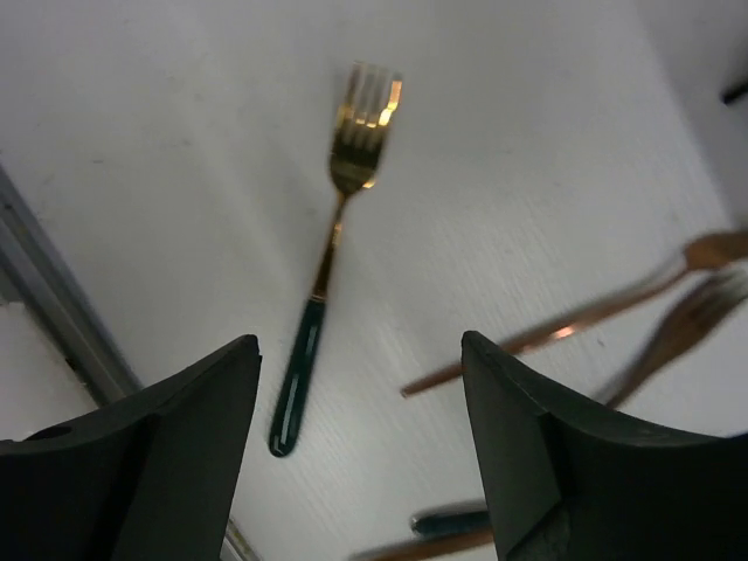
<question>you're the gripper. is the gold fork seen at <367, 108> less than 5 cm from your fingertips? Reply YES or NO.</question>
<answer>NO</answer>
